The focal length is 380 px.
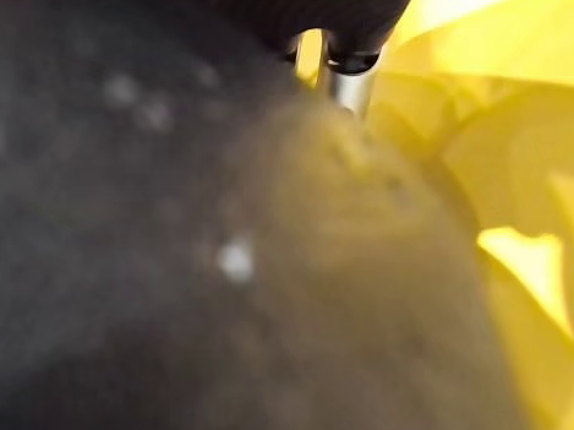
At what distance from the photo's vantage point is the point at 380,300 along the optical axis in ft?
0.208

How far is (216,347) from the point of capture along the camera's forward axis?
51 mm

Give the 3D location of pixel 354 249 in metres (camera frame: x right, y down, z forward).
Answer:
(0.011, 0.006, 0.065)

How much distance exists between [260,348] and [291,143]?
0.033 meters

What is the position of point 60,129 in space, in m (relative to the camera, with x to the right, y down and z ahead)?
(-0.028, -0.010, 0.045)

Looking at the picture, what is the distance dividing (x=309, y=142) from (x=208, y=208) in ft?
0.082

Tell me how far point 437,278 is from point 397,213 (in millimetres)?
14

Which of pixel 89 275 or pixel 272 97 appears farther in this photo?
pixel 272 97

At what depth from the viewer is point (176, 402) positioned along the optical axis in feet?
0.131

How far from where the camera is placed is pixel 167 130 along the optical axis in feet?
0.173

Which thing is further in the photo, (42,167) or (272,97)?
(272,97)

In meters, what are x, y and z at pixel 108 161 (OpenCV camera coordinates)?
(-0.025, -0.007, 0.051)

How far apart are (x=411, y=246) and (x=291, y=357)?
0.110 ft

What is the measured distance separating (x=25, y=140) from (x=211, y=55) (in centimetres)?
3.0

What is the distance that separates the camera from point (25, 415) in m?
0.037

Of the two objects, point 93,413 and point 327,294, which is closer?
point 93,413

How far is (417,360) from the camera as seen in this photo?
0.061 metres

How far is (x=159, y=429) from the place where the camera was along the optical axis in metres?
0.040

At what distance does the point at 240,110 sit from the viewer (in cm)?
6.1

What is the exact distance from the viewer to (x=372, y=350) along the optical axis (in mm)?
59
